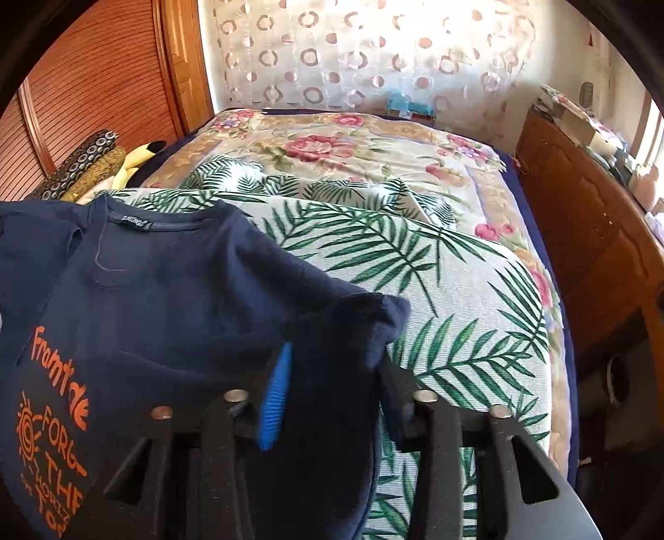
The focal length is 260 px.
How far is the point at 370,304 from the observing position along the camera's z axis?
0.400ft

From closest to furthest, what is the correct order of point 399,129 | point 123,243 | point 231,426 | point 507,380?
point 231,426 → point 507,380 → point 123,243 → point 399,129

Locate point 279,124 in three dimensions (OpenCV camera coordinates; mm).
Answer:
(-248, -693, 967)

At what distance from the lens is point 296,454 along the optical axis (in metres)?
0.097

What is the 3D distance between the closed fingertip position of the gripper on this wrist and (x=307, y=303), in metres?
0.032

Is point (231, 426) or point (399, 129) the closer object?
point (231, 426)

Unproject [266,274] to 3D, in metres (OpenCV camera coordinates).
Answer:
(-0.043, -0.004, 0.156)

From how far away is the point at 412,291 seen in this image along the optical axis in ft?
0.497

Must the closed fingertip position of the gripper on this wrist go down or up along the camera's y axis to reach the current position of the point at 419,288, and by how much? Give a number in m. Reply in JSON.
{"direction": "up", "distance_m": 0.032}

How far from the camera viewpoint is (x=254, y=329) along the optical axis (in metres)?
0.137

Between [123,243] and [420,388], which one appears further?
[123,243]

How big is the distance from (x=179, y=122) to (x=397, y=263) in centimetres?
132.1

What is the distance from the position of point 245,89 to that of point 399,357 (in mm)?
2123

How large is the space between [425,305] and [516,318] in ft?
0.229

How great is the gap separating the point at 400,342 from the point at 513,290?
4.01 inches

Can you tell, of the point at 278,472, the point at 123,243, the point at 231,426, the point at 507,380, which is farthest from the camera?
the point at 123,243

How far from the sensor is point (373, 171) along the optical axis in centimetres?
72.5

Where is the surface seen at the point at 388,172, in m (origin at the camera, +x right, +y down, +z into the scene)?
(0.166, -0.333, 0.727)

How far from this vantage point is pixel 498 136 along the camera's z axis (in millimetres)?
1289

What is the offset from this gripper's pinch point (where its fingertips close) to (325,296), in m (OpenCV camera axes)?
(-0.006, -0.028, 0.013)

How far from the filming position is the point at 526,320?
0.457 feet

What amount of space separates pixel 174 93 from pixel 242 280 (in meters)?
1.279

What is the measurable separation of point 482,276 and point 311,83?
1.853 m

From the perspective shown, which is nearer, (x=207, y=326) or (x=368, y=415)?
(x=368, y=415)

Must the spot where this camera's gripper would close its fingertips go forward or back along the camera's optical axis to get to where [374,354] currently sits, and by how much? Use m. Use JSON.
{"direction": "back", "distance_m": 0.023}

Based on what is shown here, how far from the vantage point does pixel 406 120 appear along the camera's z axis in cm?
101.1

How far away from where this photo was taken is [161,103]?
2.418 ft
